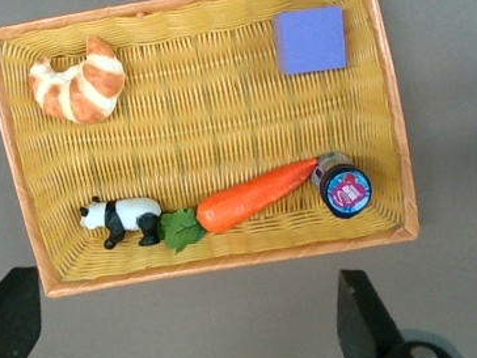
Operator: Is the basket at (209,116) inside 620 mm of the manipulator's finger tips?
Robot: Yes.
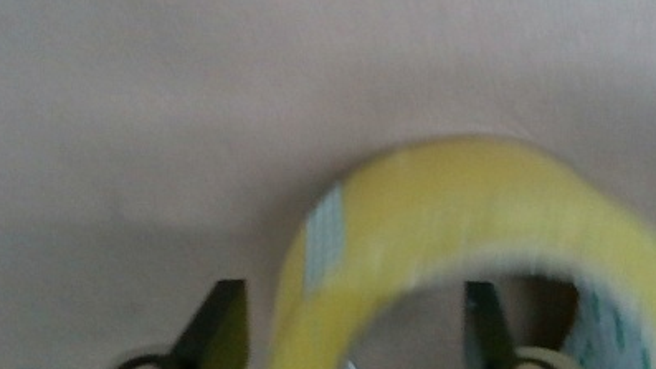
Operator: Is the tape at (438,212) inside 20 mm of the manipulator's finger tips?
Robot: No.
